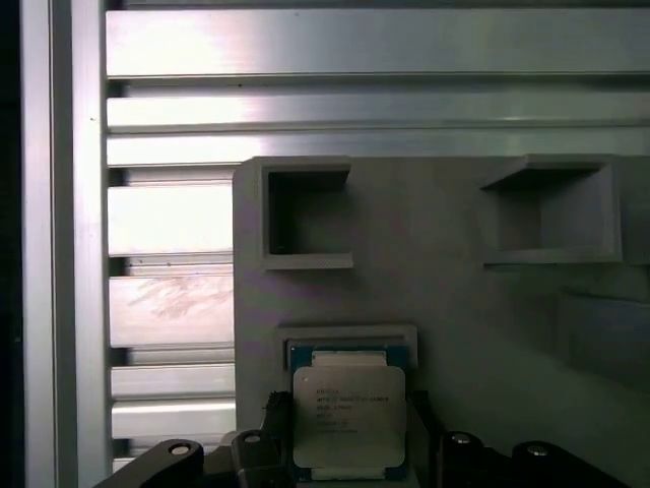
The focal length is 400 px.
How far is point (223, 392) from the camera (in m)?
0.178
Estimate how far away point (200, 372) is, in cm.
17.8
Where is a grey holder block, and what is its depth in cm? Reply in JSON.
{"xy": [554, 203], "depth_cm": 16.7}
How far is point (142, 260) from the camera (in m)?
0.179
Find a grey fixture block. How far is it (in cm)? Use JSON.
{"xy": [603, 334], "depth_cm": 15.3}
